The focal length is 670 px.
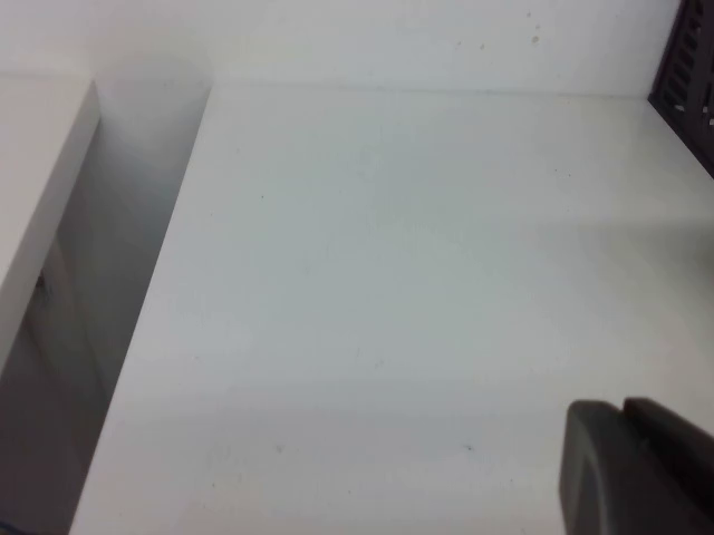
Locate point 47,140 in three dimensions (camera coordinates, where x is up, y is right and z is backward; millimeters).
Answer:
(99, -221, -493)

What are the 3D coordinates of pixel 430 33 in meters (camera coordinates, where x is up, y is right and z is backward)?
(0.199, 0.063, -0.556)

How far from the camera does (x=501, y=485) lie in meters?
0.288

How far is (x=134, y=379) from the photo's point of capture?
0.322m

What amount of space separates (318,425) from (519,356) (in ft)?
0.369

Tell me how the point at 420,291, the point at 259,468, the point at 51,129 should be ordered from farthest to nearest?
the point at 51,129 → the point at 420,291 → the point at 259,468

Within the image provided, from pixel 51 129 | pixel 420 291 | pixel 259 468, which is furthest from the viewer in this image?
pixel 51 129

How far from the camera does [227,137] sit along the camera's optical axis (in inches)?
20.01

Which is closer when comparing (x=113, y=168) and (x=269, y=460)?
(x=269, y=460)

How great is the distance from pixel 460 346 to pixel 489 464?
0.072 m

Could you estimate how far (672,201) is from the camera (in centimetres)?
47.3

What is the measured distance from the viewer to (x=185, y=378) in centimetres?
32.4

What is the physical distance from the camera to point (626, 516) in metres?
0.075

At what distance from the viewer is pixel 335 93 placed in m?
0.578

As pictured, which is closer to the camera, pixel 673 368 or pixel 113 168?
pixel 673 368

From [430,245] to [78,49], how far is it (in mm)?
344

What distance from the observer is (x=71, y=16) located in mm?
534

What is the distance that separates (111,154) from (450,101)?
30.7 cm

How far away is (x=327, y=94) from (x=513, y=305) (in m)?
0.285

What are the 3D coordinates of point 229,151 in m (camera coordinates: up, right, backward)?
(0.092, -0.090, -0.494)

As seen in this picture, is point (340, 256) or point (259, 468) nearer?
point (259, 468)

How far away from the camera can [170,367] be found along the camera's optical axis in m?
0.329

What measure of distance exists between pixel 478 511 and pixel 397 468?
0.122 ft
